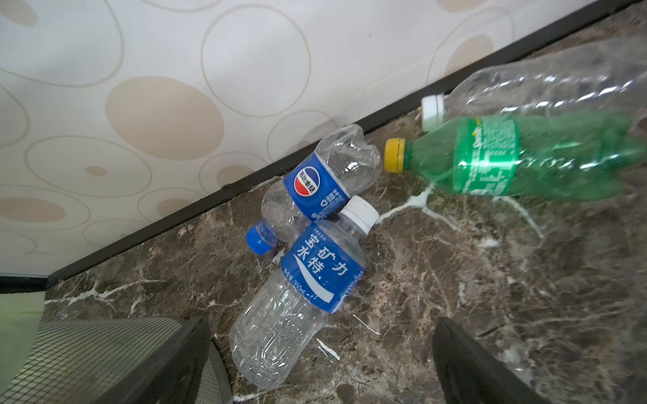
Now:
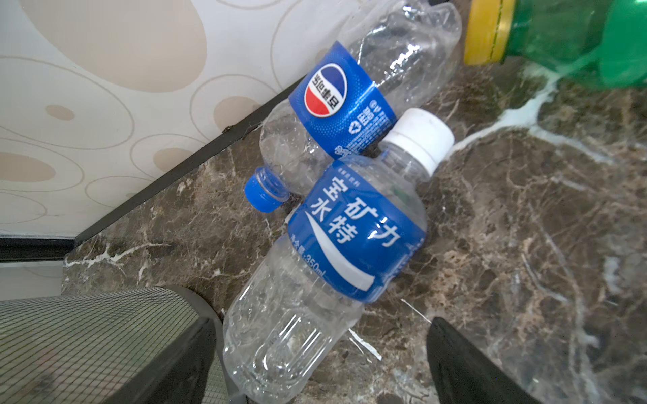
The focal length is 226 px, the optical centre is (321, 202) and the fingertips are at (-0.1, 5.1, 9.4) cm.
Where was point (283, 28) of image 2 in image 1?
[277, 128]
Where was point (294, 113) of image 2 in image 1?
[287, 191]
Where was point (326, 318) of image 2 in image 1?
[304, 321]
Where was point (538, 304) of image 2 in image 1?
[429, 312]
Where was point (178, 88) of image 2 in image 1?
[194, 157]
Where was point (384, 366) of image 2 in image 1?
[341, 364]
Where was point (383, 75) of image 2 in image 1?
[341, 175]
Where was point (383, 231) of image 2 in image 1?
[338, 266]
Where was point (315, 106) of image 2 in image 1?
[300, 189]
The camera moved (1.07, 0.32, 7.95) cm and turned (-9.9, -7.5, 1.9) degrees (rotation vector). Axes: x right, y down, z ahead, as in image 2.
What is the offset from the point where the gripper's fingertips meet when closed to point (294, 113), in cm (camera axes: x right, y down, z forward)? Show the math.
Same point in image 1: (287, 191)
Lens distortion: small, but non-square pixels can throw off triangulation
Depth by eye: about 13.7 cm
Right of the camera: about -1.6 cm
Down from the camera: about -5.0 cm
From the fingertips = (right, down, depth) - fingertips = (-1.6, -5.0, 13.7) - (-0.1, 5.1, 9.4) = (-1.5, -10.1, 4.3) cm
Between the fingers? no
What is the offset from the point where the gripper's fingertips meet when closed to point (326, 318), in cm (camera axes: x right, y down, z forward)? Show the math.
Same point in image 1: (304, 321)
Lens distortion: small, but non-square pixels can throw off triangulation
Depth by eye: about 11.0 cm
Right of the camera: about 0.2 cm
Down from the camera: about 5.3 cm
From the fingertips = (right, down, depth) - fingertips = (0.2, 5.3, 11.0) - (-0.1, 5.1, 9.4) = (0.3, 0.2, 1.6) cm
Between the fingers? maybe
